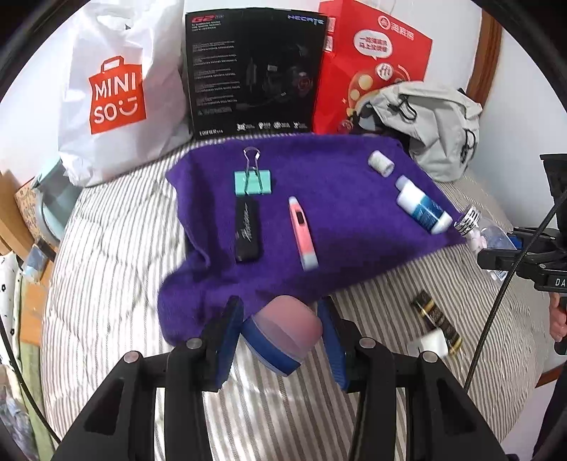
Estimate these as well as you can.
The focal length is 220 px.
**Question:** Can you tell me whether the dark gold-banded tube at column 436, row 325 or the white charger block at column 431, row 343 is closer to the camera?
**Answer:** The white charger block is the nearer one.

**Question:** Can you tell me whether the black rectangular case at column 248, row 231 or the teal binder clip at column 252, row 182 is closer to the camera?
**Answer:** The black rectangular case is the nearer one.

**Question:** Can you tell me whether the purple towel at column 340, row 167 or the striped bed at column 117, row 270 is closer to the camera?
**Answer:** The striped bed is the nearer one.

